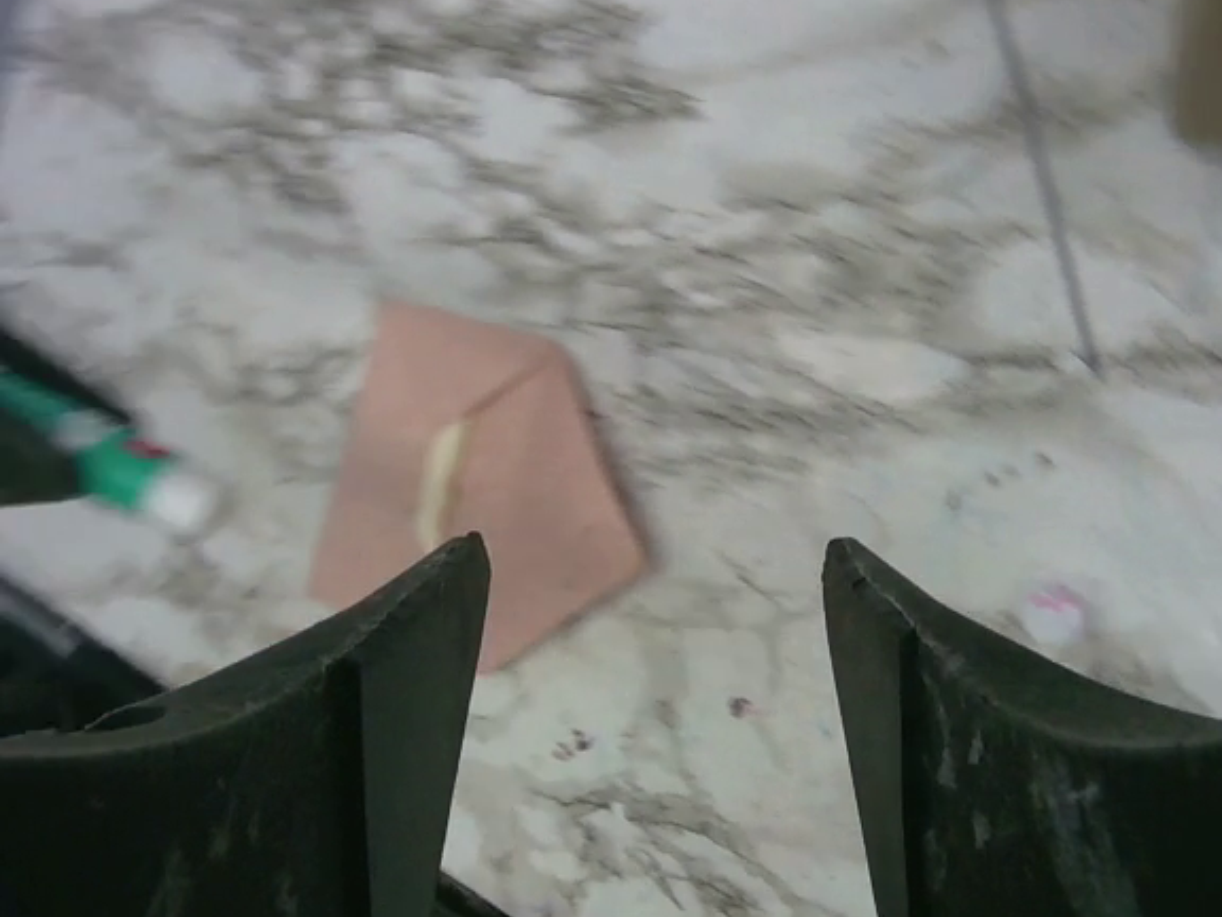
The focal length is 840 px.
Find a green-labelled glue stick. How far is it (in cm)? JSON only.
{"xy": [138, 478], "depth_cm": 20.0}
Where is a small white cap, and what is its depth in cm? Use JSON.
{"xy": [185, 499], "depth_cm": 20.2}
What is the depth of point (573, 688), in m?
0.38
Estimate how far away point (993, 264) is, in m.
0.32
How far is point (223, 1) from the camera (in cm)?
50.0
